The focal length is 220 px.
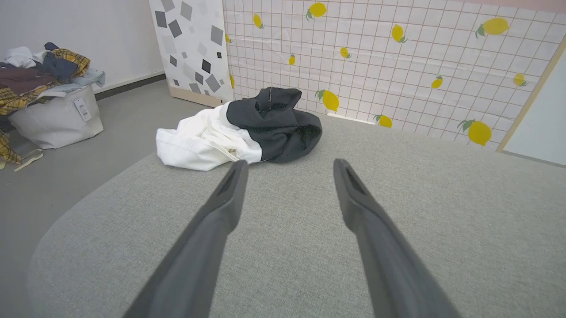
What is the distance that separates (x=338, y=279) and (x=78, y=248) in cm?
27.2

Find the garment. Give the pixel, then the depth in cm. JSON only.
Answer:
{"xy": [239, 132], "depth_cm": 34.3}

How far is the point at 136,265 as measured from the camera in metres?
0.214

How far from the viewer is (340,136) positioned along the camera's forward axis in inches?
16.47

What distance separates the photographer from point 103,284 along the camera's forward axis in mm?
199

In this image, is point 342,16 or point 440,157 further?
point 342,16

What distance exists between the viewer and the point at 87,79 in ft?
3.283

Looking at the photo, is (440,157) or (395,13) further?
(395,13)

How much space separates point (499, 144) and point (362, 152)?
2.483 feet

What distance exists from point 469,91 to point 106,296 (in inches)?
40.49

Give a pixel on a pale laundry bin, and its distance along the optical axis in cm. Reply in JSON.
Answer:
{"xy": [53, 119], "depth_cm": 92.0}

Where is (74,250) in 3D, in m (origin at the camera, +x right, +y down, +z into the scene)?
(-0.222, 0.106, 0.224)

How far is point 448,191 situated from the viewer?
29.7 cm

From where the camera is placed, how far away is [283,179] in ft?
1.038

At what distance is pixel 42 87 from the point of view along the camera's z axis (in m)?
0.841

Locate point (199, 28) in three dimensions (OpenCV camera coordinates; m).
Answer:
(-0.413, -0.623, 1.096)

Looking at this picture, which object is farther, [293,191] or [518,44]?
[518,44]

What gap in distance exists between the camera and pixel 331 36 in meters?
0.852

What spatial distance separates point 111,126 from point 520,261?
1.544 metres
